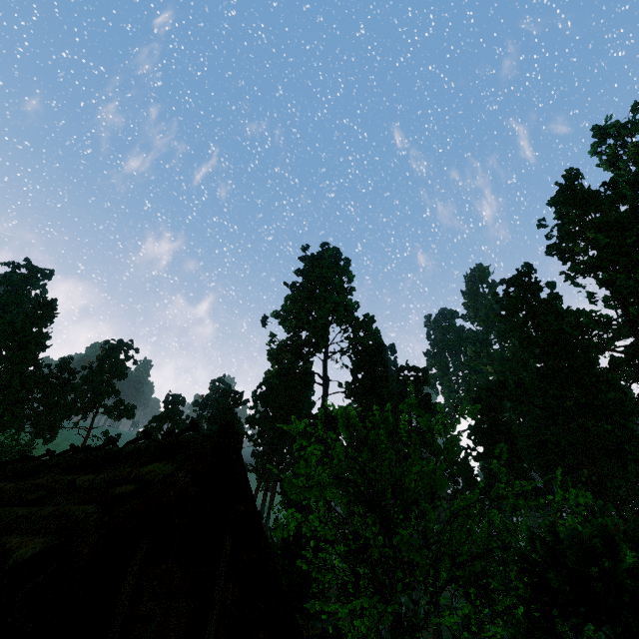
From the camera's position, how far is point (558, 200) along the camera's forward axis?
37.0 meters

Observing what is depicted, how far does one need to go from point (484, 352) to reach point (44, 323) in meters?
82.5

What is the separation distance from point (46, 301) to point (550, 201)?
7727 centimetres

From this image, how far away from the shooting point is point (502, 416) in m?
38.6

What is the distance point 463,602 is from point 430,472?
53.5 meters

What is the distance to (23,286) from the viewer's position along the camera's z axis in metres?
59.9

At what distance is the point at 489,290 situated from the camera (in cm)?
7988

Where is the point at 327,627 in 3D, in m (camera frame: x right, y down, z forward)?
(0.73, 26.51, 27.50)

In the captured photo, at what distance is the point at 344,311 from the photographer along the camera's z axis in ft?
167

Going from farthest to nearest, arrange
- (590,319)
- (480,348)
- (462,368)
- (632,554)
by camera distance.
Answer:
(462,368) > (480,348) > (590,319) > (632,554)

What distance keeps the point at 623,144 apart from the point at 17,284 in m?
100

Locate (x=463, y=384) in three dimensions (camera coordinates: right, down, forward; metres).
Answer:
(34.80, 15.77, 77.06)

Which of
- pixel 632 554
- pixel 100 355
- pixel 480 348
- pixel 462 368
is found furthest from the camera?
pixel 462 368

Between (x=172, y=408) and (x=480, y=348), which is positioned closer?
(x=172, y=408)

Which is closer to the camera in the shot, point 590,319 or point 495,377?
point 590,319

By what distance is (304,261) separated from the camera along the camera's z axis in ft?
215

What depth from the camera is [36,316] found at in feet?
169

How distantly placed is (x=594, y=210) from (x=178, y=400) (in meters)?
66.2

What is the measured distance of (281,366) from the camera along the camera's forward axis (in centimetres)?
6047

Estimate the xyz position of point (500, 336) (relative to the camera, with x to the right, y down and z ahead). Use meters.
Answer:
(40.55, 3.91, 71.50)

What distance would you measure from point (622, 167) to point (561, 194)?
13.0m

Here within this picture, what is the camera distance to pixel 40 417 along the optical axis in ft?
157

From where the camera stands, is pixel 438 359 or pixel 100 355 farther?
pixel 438 359
